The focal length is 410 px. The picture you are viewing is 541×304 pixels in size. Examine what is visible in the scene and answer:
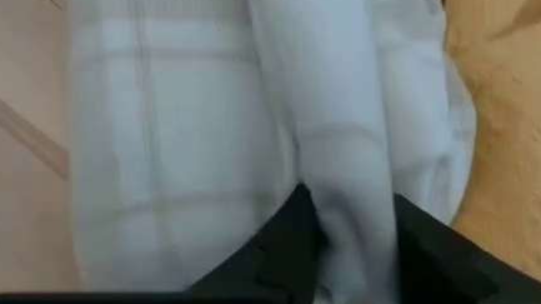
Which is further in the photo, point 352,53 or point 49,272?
point 49,272

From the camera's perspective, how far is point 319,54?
0.10m

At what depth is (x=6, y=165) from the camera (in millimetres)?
128

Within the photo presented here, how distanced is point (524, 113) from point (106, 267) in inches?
5.70

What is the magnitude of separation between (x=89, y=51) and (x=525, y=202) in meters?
0.14

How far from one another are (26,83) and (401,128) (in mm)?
118

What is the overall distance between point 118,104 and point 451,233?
9.3cm

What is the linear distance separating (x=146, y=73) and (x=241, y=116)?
30 millimetres

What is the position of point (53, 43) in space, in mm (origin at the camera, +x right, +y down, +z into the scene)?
(-72, -36, 140)

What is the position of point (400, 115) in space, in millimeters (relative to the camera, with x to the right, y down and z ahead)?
(38, -10, 113)

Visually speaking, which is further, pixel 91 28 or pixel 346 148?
pixel 91 28

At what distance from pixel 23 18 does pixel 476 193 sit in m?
0.16

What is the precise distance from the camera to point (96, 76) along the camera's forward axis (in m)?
0.12

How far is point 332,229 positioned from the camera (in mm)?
89

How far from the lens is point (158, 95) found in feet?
0.39

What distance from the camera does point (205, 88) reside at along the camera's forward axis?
121 mm

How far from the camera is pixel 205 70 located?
122mm

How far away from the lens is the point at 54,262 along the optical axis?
0.13 meters

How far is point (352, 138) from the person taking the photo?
0.297ft

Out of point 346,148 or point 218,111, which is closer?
point 346,148

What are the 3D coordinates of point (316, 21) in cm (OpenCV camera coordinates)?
(1.2, -3.2, 9.7)
